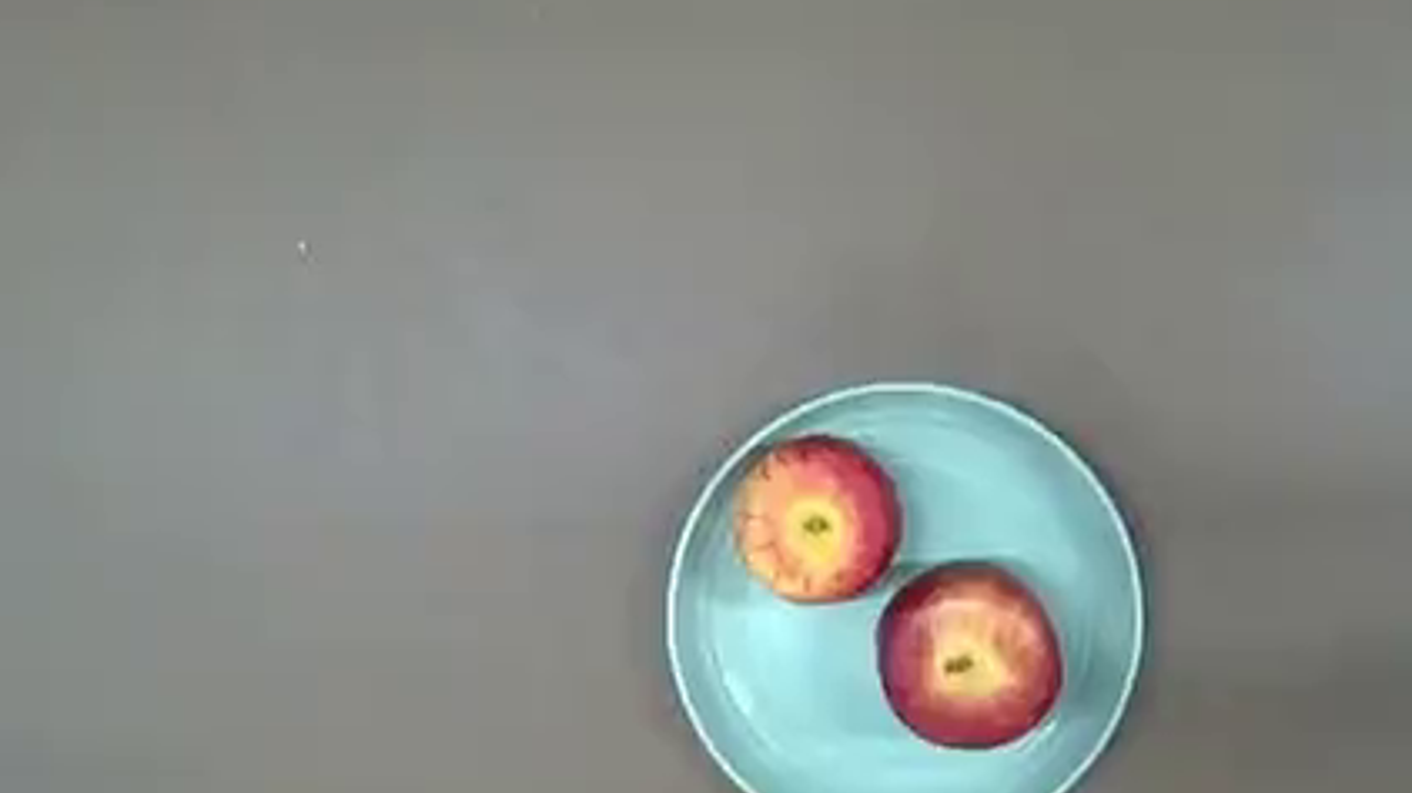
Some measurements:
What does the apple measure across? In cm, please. About 6.3 centimeters, judging by the image.
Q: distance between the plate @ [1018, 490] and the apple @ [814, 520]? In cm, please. About 9.8 centimeters.
